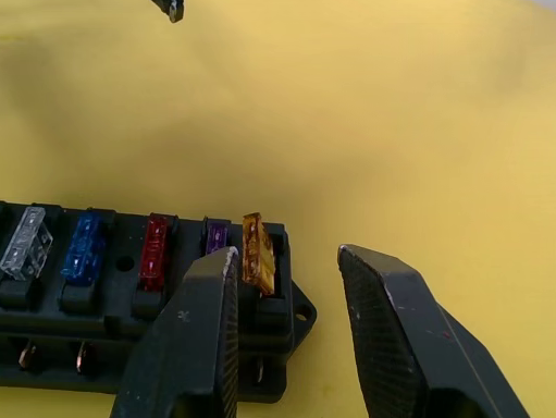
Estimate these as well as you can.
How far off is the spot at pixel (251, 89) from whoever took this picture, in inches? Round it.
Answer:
8 in
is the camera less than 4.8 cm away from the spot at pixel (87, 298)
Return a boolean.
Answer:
false
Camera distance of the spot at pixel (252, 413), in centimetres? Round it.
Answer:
11 cm
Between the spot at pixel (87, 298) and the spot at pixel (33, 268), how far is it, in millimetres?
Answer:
18 mm
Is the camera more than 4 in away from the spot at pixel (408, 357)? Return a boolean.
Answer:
false
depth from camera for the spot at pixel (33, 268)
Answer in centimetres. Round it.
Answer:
10 cm
